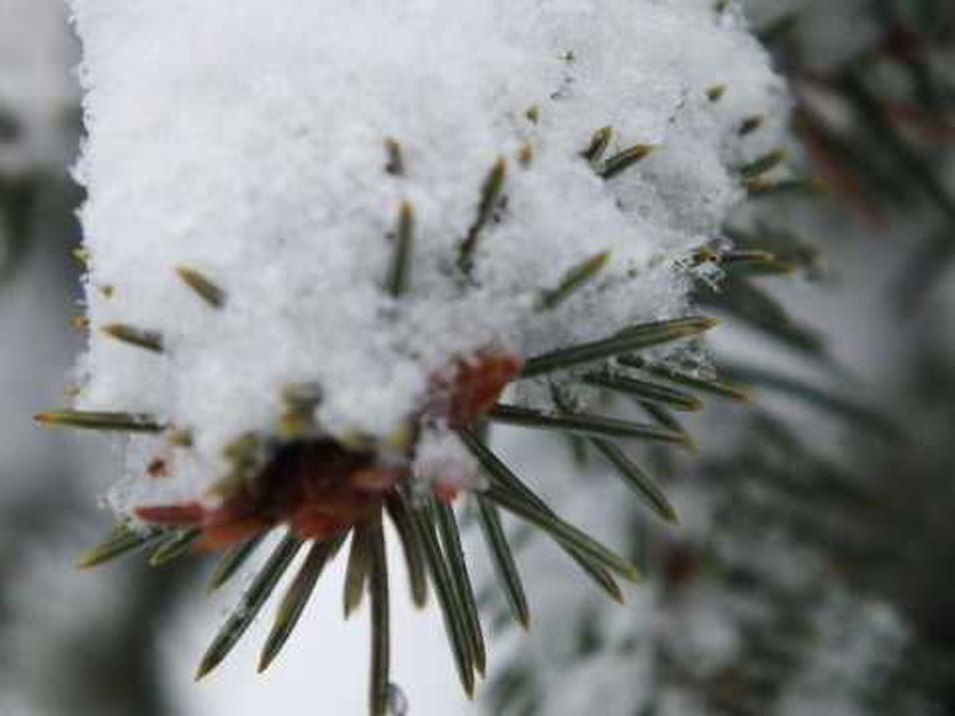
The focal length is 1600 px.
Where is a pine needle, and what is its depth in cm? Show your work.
Pixel: (442, 593)
Edges: (406, 486), (472, 697)
Size in the image = √((472 - 406)² + (697 - 486)²) = 221 px
Physical size ≈ 1.8 cm
Depth = focal length × physical size / size in the image = 1600 × 1.8 / 221 = 13.0 cm
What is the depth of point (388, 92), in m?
0.129
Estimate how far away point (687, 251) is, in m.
0.137
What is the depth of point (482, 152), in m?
0.128
